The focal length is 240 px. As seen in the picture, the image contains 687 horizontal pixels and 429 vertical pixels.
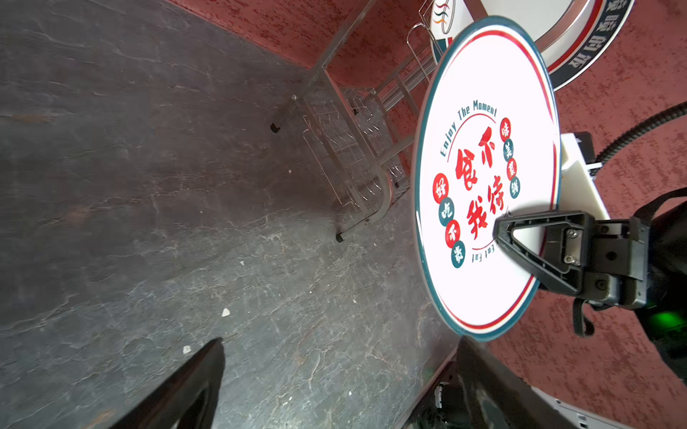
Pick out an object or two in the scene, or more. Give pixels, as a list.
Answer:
- steel rack [353,148]

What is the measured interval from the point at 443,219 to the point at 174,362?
0.923 ft

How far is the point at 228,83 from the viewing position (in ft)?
1.37

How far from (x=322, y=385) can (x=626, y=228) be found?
0.36m

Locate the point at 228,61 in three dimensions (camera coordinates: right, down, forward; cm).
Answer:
(-20.4, -25.7, 43.7)

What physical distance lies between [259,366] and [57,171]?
0.920 ft

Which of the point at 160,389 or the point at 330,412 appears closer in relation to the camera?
the point at 160,389

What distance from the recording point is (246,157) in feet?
1.28

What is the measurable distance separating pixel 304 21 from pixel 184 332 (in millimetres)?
586

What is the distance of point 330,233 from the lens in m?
0.45

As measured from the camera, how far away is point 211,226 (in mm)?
312

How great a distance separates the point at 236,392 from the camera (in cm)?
26.6

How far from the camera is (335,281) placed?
41.9 cm

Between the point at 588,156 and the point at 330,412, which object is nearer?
the point at 588,156

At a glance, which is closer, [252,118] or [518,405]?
[518,405]

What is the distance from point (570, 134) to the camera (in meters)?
0.22

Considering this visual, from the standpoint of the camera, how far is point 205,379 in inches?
3.22

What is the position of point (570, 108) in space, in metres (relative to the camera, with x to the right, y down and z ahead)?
(0.535, -0.227, 0.562)
